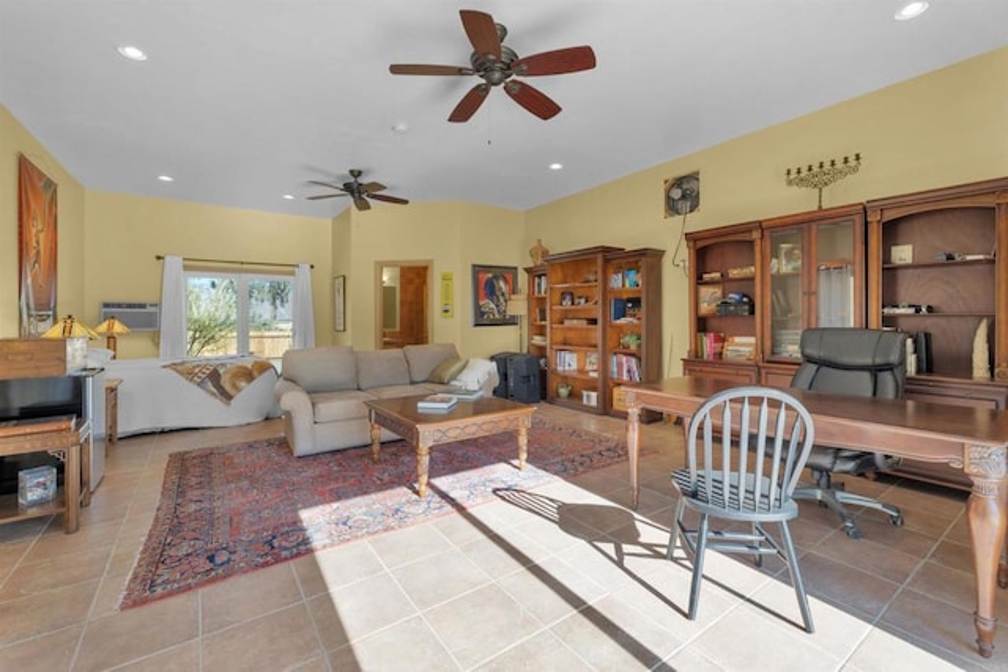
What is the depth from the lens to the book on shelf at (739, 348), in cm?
413.3
